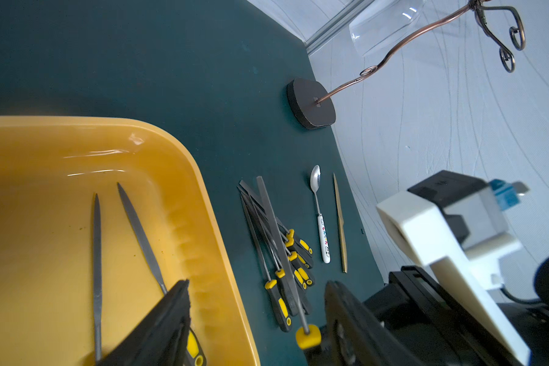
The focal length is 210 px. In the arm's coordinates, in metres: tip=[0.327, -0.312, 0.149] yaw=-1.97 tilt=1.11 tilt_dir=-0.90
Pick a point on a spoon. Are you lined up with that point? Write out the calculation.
Spoon: at (315, 176)
Where the gripper would land if lowered vertically: (155, 287)
Error right in the picture ≈ 0.272 m
Error up in the picture ≈ 0.187 m
Picture right, in the arm's axes = (cos(yaw), sin(yaw)) = (cos(-1.97), sin(-1.97)) = (-0.389, -0.921)
Picture up, in the arm's axes = (-sin(yaw), cos(yaw)) = (0.921, -0.389)
Move = error right × picture right + error up × picture up = 0.272 × (-0.389, -0.921) + 0.187 × (0.921, -0.389) = (0.066, -0.323) m
New position = tip + move = (0.327, -0.312) + (0.066, -0.323) = (0.393, -0.635) m
Length of the move = √(0.066² + (-0.323)²) = 0.330 m
Lined up (within 0.02 m)? 0.330 ≥ 0.02, so no
